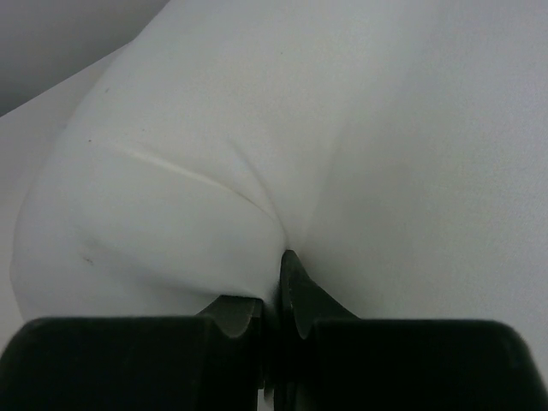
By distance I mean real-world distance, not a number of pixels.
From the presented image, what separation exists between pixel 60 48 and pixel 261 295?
0.557 m

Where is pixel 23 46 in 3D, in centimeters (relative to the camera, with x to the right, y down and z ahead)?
(-35.2, -22.3, 46.1)

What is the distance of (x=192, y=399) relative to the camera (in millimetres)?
35

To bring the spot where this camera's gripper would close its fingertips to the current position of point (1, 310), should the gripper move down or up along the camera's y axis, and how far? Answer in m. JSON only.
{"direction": "down", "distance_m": 0.059}

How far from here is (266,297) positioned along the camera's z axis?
0.106m

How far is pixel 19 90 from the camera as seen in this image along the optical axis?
1.614 ft

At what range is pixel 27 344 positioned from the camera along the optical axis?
0.106ft

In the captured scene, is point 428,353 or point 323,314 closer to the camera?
point 428,353

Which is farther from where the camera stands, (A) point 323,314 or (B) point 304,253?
(B) point 304,253

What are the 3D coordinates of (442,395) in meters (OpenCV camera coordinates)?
(0.014, 0.016, 0.029)

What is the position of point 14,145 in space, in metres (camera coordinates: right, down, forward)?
(-0.302, -0.072, 0.380)

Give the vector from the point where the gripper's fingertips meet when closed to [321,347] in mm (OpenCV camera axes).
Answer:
(7, -6, -107)

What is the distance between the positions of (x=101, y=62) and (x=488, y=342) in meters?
0.520

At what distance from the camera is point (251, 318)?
0.079 m

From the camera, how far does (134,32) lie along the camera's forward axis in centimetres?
51.8

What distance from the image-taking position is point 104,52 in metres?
0.517

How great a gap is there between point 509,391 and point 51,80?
0.633 m

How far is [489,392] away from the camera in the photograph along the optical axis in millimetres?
29

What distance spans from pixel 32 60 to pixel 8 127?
0.463 feet

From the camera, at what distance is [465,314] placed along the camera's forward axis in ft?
0.567

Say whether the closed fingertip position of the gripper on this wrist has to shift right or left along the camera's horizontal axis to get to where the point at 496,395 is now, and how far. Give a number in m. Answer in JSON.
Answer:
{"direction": "right", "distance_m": 0.021}

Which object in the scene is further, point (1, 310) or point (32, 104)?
point (32, 104)

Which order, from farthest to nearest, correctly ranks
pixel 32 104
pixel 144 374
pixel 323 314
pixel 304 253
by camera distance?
pixel 32 104, pixel 304 253, pixel 323 314, pixel 144 374

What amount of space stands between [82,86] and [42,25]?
0.135m

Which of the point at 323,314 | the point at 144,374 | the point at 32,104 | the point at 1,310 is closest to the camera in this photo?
the point at 144,374

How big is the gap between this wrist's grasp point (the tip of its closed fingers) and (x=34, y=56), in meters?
0.532
